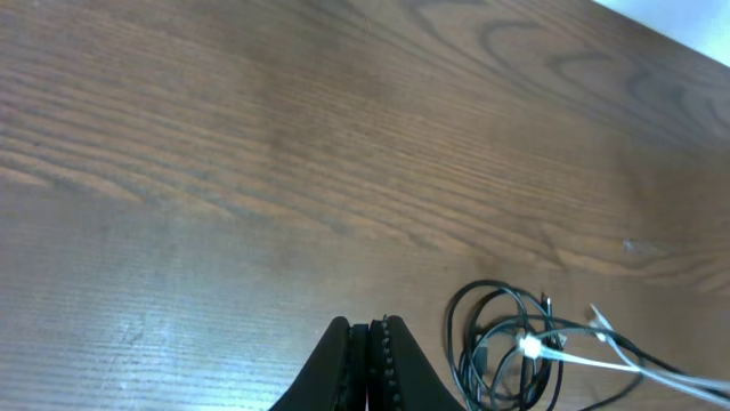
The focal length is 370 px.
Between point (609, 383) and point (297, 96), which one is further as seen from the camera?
point (609, 383)

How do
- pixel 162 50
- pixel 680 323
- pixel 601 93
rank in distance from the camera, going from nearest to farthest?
pixel 162 50 < pixel 601 93 < pixel 680 323

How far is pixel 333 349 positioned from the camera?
74 mm

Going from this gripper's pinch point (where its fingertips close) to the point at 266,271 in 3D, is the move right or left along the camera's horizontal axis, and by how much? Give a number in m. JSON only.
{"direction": "left", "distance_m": 0.089}

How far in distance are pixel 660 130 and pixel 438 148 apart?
1.184 feet

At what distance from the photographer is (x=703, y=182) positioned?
0.541 m

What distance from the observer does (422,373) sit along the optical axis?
0.065 m

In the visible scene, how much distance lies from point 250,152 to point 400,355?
0.290m

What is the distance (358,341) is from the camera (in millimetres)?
84

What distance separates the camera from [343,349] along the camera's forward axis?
0.244ft

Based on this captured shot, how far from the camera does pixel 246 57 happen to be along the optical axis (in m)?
0.330

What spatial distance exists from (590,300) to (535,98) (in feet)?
0.846

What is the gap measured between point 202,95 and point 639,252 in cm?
55.6

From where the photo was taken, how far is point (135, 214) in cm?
29.6

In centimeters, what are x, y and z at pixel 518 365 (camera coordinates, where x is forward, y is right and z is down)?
(41.8, 17.1, 18.1)

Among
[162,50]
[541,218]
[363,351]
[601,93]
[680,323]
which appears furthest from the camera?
[680,323]

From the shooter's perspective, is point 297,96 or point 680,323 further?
point 680,323

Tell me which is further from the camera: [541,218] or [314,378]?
[541,218]

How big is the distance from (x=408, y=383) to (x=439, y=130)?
1.168ft

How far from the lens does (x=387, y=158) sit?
37.2 cm

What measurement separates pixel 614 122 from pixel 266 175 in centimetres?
44.9

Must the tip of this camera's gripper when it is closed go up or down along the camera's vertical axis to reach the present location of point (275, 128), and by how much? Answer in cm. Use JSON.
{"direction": "up", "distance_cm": 10.4}

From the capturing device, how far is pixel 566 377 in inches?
17.33

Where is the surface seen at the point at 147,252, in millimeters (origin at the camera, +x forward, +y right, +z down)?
(298, -178, 38)

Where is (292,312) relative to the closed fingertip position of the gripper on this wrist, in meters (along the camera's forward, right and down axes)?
(0.241, -0.067, 0.062)

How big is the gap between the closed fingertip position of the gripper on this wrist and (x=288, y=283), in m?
0.253

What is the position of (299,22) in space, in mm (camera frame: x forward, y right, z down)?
(347, -64, -173)
